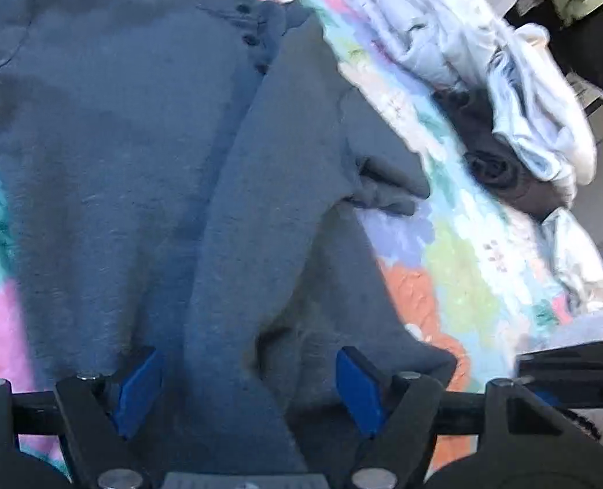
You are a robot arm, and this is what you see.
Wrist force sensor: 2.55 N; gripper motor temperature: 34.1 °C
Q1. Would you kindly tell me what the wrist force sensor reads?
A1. It reads 2.55 N.

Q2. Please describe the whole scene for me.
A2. A dark grey-blue garment with buttons near its top is spread out, partly folded over, on a colourful surface. More clothing, in pale and dark colours, is piled at the upper right. The dark jaws of a gripper with blue pads reach in from the bottom.

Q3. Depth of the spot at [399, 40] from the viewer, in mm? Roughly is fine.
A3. around 610 mm

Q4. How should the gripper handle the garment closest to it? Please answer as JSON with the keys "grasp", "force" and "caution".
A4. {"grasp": "pinch a raised fold or a loose edge of the fabric", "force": "gentle but firm enough that the cloth does not slip", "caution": "avoid pulling on the buttons or picking up the cover underneath"}

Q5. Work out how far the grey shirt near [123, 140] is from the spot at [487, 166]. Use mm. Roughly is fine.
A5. around 476 mm

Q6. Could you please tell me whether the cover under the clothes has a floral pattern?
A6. Yes, it does.

